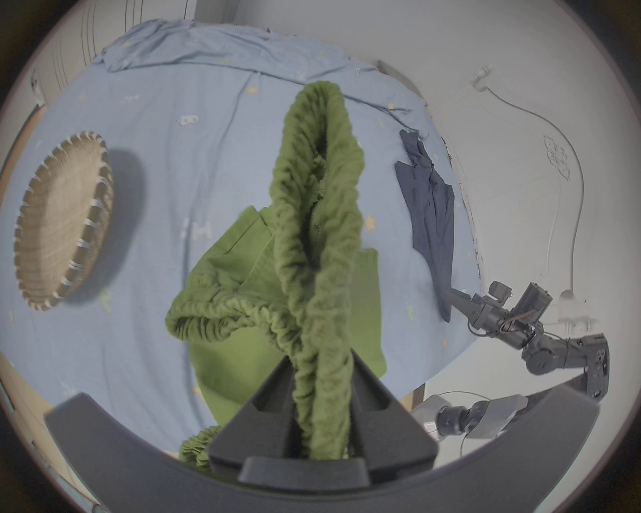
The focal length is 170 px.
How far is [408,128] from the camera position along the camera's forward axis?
59.4 centimetres

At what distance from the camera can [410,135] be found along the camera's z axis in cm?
55.9

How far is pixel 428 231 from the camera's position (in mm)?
454

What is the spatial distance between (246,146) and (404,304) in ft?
1.576

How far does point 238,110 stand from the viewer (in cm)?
28.8

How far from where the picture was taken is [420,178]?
0.498 m

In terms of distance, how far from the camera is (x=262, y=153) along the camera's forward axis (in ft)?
0.971

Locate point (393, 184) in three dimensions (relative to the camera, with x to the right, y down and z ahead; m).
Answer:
(0.206, -0.203, 0.448)

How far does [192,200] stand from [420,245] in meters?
0.522

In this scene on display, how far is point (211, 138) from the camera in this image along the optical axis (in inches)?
10.02

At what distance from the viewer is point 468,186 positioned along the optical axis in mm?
707

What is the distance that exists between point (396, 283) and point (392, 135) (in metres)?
0.532

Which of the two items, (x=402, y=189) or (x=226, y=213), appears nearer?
(x=226, y=213)

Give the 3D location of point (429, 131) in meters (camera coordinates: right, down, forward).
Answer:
(0.603, -0.693, 0.725)

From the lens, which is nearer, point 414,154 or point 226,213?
point 226,213

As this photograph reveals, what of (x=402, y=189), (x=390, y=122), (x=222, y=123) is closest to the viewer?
(x=222, y=123)

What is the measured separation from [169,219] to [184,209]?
1.13 inches

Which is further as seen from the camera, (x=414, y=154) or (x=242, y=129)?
(x=414, y=154)

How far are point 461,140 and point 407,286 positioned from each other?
1003mm

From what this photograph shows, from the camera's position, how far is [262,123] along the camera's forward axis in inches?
12.14

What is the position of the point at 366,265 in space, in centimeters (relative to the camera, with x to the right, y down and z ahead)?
(9.0, 1.7, 32.9)

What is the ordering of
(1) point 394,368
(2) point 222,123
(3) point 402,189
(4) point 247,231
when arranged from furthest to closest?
(3) point 402,189 > (1) point 394,368 > (2) point 222,123 > (4) point 247,231

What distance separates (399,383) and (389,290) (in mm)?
233
